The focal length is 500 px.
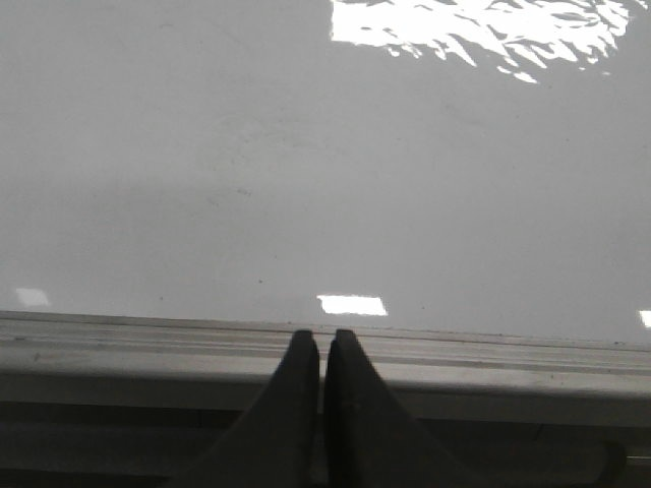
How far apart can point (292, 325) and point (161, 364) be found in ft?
0.162

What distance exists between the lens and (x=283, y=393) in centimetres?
8.4

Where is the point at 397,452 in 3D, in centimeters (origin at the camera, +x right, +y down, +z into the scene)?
(1.0, 3.1, 6.9)

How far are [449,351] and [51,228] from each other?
0.522 feet

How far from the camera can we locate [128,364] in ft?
0.559

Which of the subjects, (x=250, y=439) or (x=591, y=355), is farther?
(x=591, y=355)

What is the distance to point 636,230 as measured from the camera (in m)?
0.200

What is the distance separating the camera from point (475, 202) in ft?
0.656

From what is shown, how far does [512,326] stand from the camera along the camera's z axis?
19.6 cm

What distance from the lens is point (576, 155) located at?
20.2 cm

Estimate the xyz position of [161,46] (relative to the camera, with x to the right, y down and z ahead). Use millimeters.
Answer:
(-66, -71, 201)

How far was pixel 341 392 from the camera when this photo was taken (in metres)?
0.087

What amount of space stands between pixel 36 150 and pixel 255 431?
0.560 ft

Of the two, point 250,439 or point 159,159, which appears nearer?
point 250,439

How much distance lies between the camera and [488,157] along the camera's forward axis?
0.201 m

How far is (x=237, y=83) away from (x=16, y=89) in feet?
0.280
